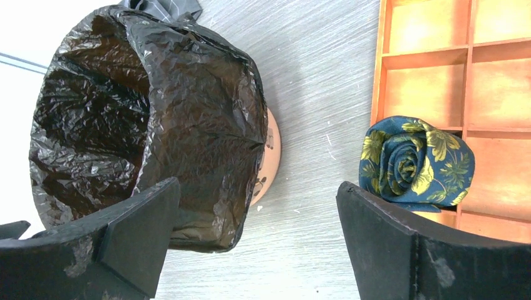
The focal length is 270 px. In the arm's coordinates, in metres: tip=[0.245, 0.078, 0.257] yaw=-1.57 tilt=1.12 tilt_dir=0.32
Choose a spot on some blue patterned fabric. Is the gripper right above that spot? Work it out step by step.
Blue patterned fabric: at (414, 151)
Going straight down, the gripper lands at: (360, 190)
Error right in the picture ≈ 0.068 m
Error up in the picture ≈ 0.038 m
Picture right, in the arm's axes = (cos(yaw), sin(yaw)) = (cos(-1.57), sin(-1.57)) = (0.001, -1.000)
Picture up, in the arm's axes = (-sin(yaw), cos(yaw)) = (1.000, 0.001)
Move = error right × picture right + error up × picture up = 0.068 × (0.001, -1.000) + 0.038 × (1.000, 0.001) = (0.038, -0.068) m
Goal = tip + move = (0.245, 0.078) + (0.038, -0.068) = (0.283, 0.010) m
Distance to move = √(0.038² + (-0.068)²) = 0.078 m
Lined up (within 0.02 m)? 0.078 ≥ 0.02, so no
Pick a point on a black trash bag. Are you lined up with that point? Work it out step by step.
Black trash bag: at (172, 134)
Going straight down, the gripper lands at: (360, 190)
Error right in the picture ≈ -0.089 m
Error up in the picture ≈ 0.042 m
Picture right, in the arm's axes = (cos(yaw), sin(yaw)) = (cos(-1.57), sin(-1.57)) = (0.001, -1.000)
Picture up, in the arm's axes = (-sin(yaw), cos(yaw)) = (1.000, 0.001)
Move = error right × picture right + error up × picture up = -0.089 × (0.001, -1.000) + 0.042 × (1.000, 0.001) = (0.042, 0.089) m
Goal = tip + move = (0.245, 0.078) + (0.042, 0.089) = (0.287, 0.167) m
Distance to move = √(0.042² + 0.089²) = 0.098 m
Lined up (within 0.02 m)? 0.098 ≥ 0.02, so no
